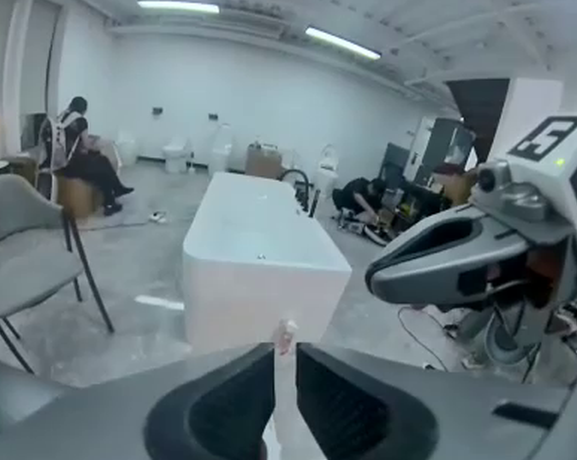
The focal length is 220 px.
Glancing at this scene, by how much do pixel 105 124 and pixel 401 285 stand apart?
204.53 inches

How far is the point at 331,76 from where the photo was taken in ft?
12.774

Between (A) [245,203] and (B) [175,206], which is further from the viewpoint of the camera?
(B) [175,206]

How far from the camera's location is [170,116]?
3750mm

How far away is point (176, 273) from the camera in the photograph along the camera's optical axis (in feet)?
4.914

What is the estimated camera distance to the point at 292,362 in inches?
43.35

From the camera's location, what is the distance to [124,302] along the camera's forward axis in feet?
3.712

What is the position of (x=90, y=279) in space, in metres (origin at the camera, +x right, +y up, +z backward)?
(-0.917, -0.227, -0.828)

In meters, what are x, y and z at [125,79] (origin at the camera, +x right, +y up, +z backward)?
(-3.048, 2.867, -3.231)

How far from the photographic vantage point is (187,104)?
12.188ft

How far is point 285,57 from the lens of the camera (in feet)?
11.853

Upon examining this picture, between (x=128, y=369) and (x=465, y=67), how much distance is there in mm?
4683

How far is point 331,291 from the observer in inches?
40.48

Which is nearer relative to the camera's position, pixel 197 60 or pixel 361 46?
pixel 361 46

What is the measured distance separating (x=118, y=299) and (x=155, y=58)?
438.8cm

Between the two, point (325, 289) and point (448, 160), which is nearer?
point (325, 289)

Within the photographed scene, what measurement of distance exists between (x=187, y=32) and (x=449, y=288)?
185.98 inches
